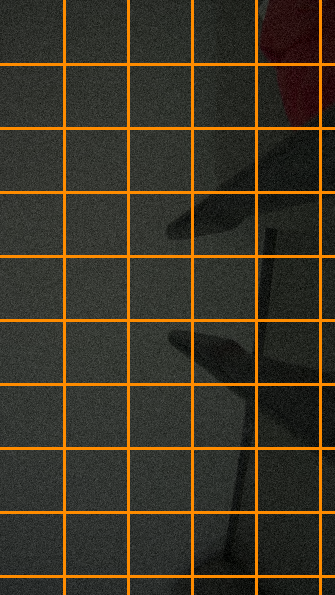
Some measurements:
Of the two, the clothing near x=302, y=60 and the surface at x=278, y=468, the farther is the surface at x=278, y=468.
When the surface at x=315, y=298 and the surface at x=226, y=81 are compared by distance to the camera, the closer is the surface at x=226, y=81.
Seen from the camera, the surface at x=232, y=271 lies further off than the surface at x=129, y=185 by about 17 centimeters.
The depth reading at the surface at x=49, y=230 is 40 centimeters.
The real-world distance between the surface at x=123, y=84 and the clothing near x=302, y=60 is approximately 34 centimeters.
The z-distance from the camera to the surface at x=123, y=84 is 40 centimeters.
